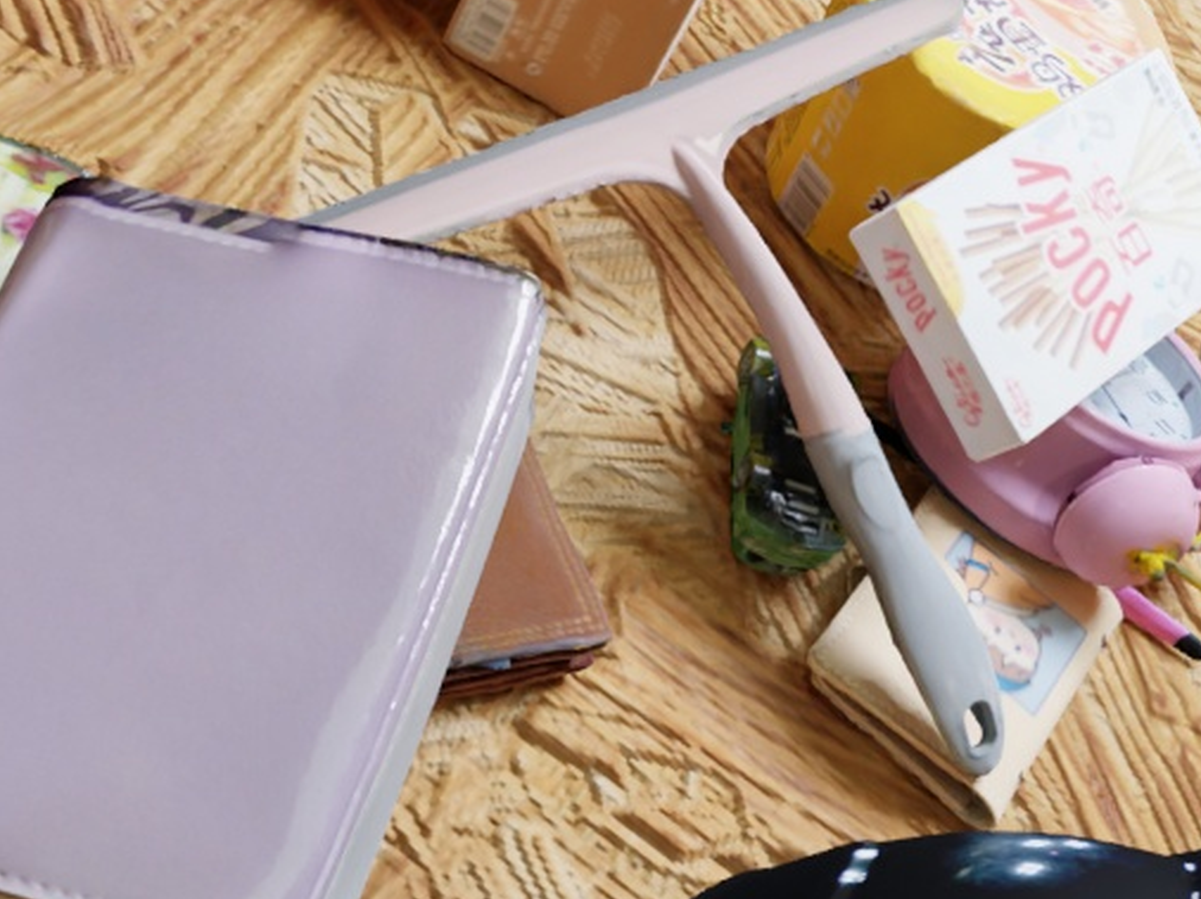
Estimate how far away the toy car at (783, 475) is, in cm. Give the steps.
Opposite edges: (743, 348), (828, 561)
True size ≈ 7.8 cm
Apparent size = √((828 - 743)² + (561 - 348)²) = 229 px
Focal length ≈ 2180 px
Depth = focal length × true size / apparent size = 2180 × 7.8 / 229 = 74.3 cm
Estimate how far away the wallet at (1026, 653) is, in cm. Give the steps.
Opposite edges: (1098, 587), (960, 818)
True size ≈ 9.0 cm
Apparent size = √((1098 - 960)² + (818 - 587)²) = 269 px
Depth = focal length × true size / apparent size = 2180 × 9.0 / 269 = 72.9 cm
